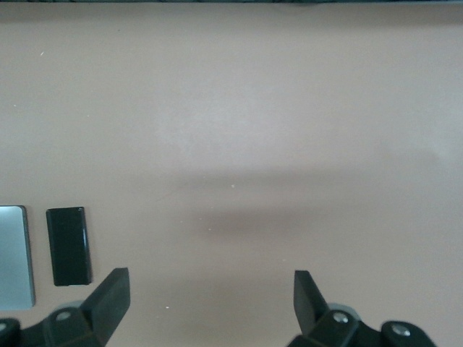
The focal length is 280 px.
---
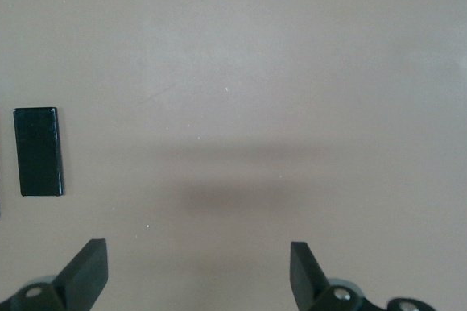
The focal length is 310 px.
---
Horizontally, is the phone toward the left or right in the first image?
Left.

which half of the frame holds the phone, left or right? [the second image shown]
Left.

